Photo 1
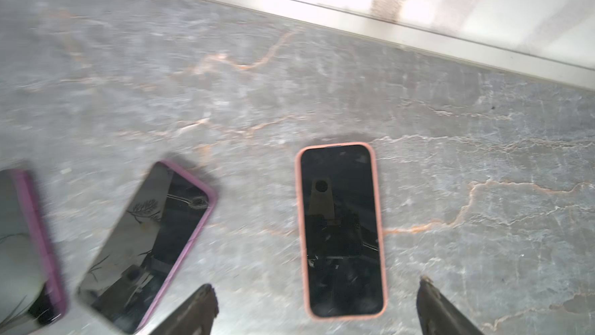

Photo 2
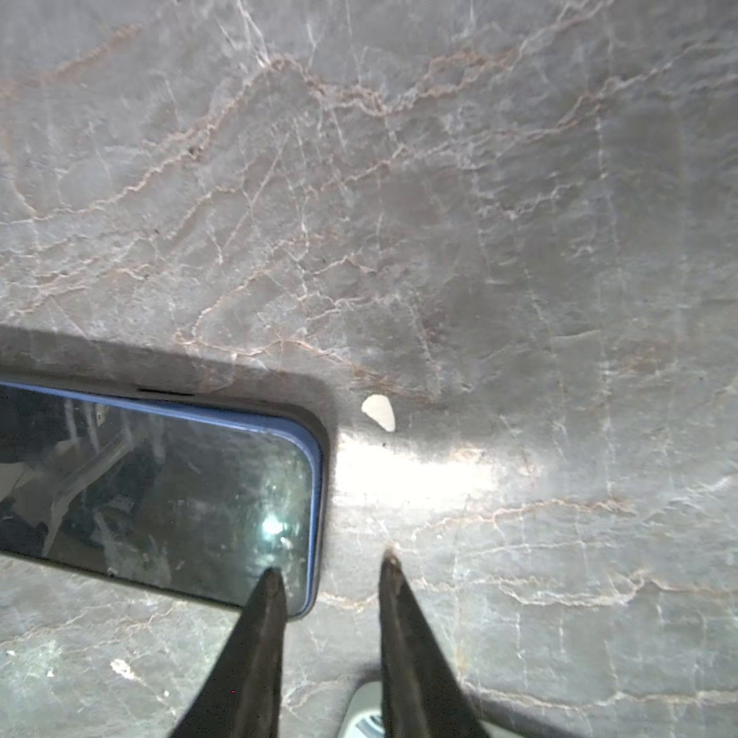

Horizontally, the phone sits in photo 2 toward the left.
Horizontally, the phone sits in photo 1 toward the left.
